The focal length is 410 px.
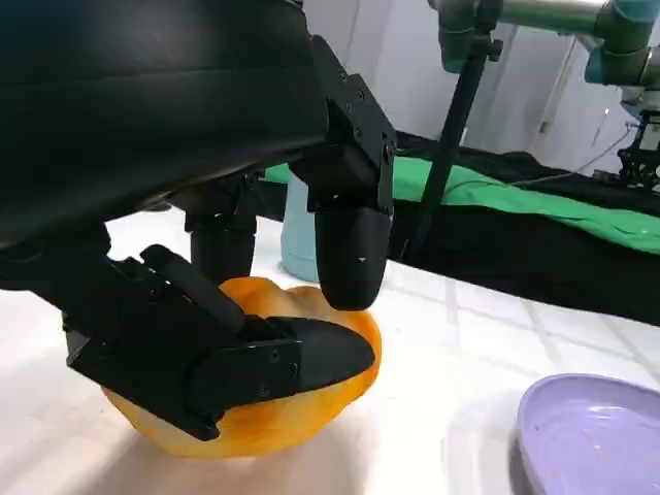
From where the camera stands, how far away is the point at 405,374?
27.8 cm

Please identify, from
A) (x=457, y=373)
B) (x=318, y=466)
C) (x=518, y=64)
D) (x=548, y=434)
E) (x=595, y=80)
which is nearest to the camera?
(x=318, y=466)

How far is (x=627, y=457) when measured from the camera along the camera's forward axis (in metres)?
0.228

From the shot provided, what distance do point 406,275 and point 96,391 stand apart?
1.098 feet

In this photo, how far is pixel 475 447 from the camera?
22.4cm

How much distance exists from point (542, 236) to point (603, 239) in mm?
67

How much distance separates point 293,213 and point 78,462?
257 mm

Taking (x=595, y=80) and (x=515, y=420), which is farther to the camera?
(x=595, y=80)

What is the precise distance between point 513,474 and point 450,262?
0.360m

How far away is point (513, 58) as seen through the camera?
1.496 m

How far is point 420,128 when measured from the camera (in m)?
1.819

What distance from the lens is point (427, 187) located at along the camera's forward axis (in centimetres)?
54.7

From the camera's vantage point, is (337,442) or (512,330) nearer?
(337,442)

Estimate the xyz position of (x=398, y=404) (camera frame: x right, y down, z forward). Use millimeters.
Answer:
(38, 95, 246)

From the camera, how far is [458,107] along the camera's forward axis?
1.646ft

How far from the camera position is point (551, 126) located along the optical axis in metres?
1.619

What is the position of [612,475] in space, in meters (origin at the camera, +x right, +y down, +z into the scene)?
(0.146, 0.121, 0.212)

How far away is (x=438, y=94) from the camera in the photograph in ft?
5.807

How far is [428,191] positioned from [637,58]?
22.92 inches

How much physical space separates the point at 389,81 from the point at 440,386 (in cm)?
173.6

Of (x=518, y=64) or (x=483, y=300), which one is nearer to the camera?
(x=483, y=300)

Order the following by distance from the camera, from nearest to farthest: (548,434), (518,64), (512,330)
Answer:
(548,434) → (512,330) → (518,64)

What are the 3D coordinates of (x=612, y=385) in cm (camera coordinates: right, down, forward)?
(18.2, 9.0, 26.4)
